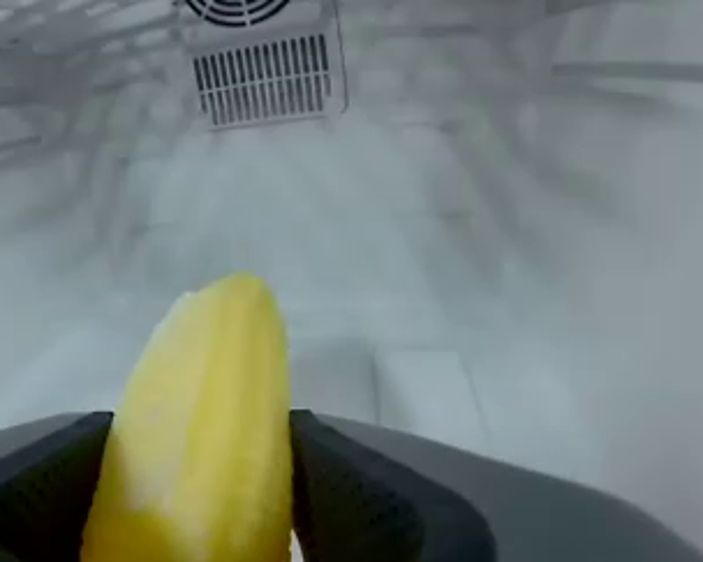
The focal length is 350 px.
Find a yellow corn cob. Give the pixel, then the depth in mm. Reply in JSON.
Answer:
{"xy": [188, 507], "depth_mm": 68}

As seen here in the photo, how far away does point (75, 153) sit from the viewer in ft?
0.666

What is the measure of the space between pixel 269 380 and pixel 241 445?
22mm

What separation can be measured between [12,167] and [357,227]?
0.253 metres

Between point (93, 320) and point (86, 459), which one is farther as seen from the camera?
point (93, 320)

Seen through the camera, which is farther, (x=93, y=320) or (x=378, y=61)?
(x=93, y=320)

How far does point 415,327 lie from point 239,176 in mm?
167

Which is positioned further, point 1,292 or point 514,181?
point 514,181

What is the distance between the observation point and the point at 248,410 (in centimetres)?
8.9

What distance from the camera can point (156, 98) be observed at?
0.196 meters

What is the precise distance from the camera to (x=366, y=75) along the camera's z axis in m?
0.207

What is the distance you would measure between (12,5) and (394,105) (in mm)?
228

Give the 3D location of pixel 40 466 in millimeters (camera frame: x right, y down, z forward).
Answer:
(-59, 42, 49)

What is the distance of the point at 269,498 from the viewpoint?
0.265 feet

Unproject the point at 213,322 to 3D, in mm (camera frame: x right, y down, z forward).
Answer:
(-39, 13, 97)

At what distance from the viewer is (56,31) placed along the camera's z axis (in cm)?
14.5

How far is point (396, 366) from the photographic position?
24.6 cm

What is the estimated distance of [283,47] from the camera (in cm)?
19.2
